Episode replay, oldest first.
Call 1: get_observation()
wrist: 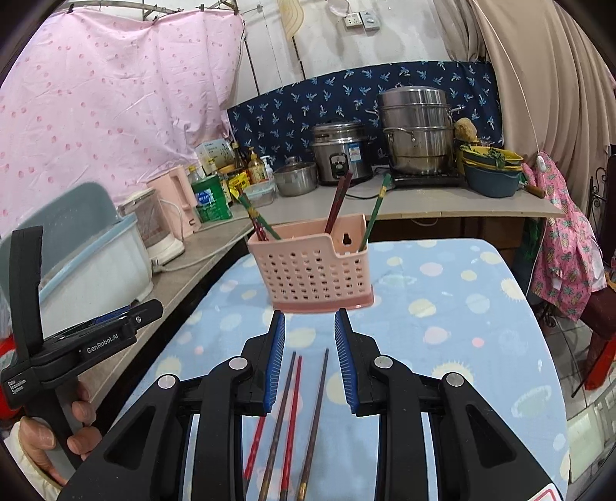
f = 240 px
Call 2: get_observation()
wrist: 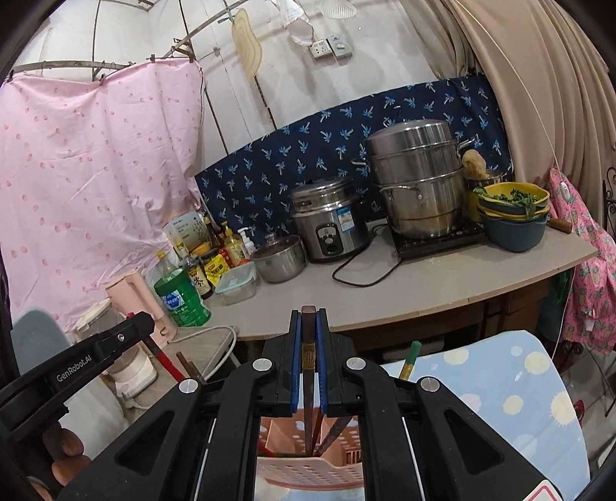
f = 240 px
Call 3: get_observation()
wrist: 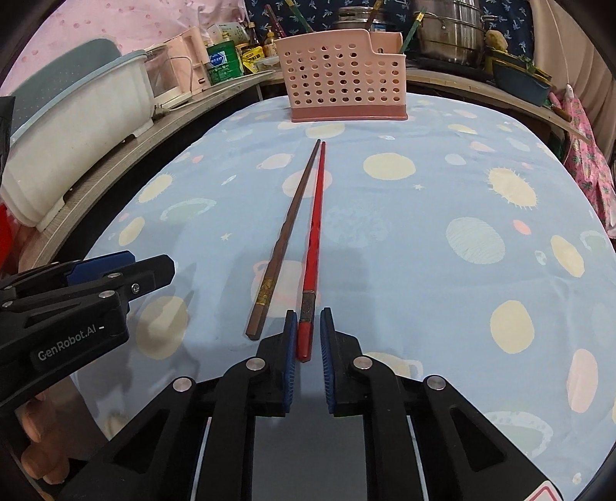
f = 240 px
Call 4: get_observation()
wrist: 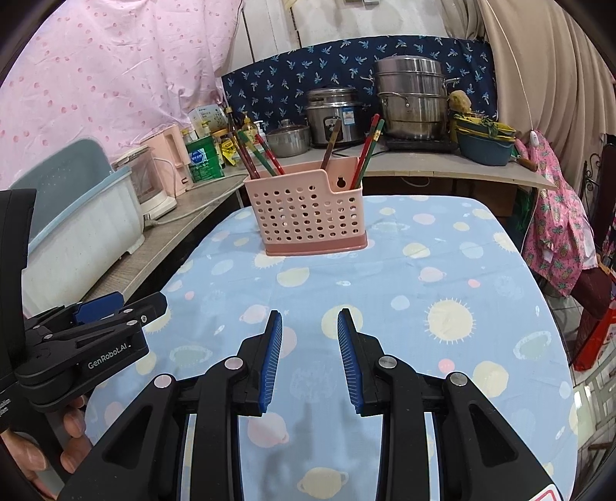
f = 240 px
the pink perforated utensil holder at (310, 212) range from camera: 37.0 cm
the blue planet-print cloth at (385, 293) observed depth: 31.0 cm
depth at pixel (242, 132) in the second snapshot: 102.4 cm
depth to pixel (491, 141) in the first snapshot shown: 74.2 cm
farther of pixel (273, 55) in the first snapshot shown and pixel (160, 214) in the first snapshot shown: pixel (273, 55) in the first snapshot shown
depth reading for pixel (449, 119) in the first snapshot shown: 62.1 cm
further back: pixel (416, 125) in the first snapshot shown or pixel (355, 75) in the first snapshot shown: pixel (355, 75) in the first snapshot shown
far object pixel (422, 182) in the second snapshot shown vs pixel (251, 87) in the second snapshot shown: pixel (251, 87) in the second snapshot shown
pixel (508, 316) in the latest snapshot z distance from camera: 22.4 cm
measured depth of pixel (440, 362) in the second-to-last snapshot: 10.1 cm
